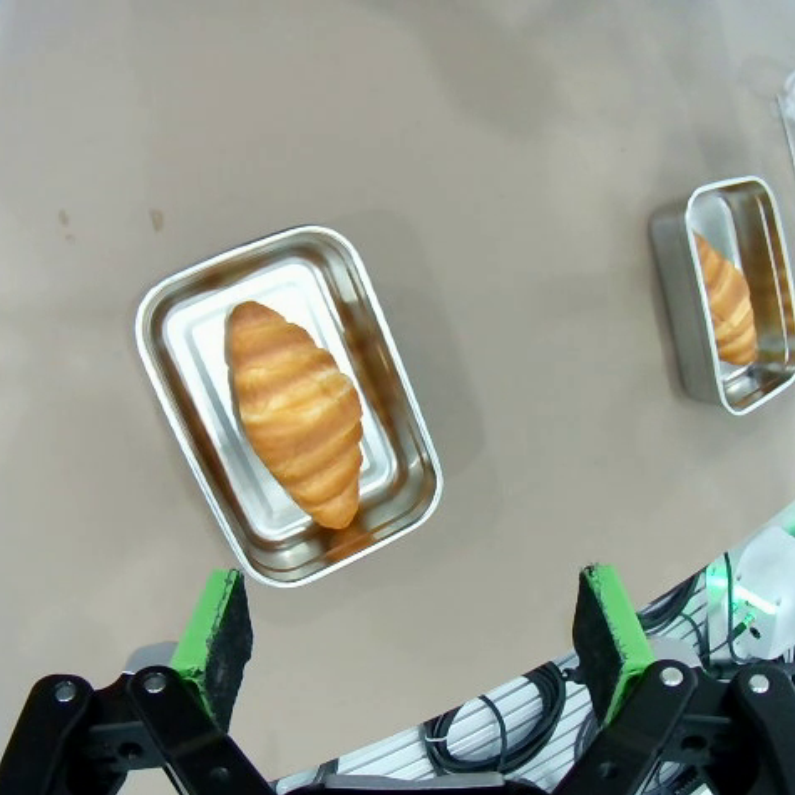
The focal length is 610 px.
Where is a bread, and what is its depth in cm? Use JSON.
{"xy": [298, 405], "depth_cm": 32.8}
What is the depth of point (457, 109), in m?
0.381
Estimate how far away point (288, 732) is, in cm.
40.3
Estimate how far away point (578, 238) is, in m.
0.425
